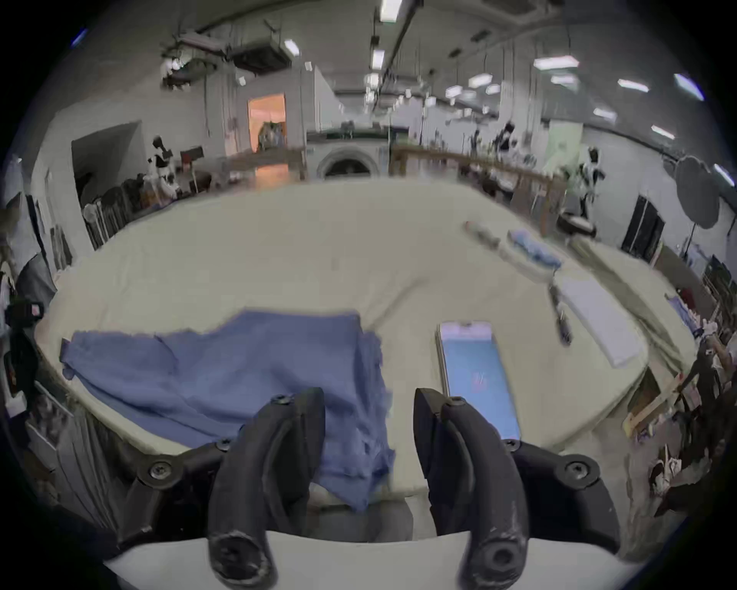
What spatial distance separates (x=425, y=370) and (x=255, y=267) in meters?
0.341

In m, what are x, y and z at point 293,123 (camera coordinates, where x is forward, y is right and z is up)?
(4.572, -2.059, 4.751)

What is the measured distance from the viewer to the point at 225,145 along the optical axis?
4.099 meters

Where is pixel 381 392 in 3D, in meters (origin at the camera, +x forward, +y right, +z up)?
(0.201, 0.013, -0.096)

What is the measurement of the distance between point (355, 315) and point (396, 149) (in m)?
1.536

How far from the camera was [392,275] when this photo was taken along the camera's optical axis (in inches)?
13.78

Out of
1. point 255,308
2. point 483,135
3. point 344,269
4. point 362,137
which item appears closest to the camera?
point 255,308

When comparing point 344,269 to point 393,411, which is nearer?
point 393,411

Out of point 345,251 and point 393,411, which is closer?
point 393,411

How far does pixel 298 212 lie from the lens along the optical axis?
1.972ft

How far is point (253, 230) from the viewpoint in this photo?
51.1 cm

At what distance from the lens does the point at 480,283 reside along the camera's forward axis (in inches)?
13.18

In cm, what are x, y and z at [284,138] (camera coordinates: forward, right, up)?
(141.4, -69.5, 129.0)

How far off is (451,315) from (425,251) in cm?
17.5

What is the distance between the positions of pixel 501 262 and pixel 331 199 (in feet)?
1.870

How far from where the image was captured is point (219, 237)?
0.489 m

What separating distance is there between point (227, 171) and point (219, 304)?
6.068 feet

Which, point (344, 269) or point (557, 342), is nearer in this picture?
point (557, 342)

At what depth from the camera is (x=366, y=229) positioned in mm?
494

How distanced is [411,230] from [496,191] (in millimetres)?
4077

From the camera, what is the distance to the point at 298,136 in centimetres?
485.1

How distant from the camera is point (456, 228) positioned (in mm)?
517

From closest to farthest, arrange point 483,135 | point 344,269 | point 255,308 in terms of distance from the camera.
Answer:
point 255,308 < point 344,269 < point 483,135
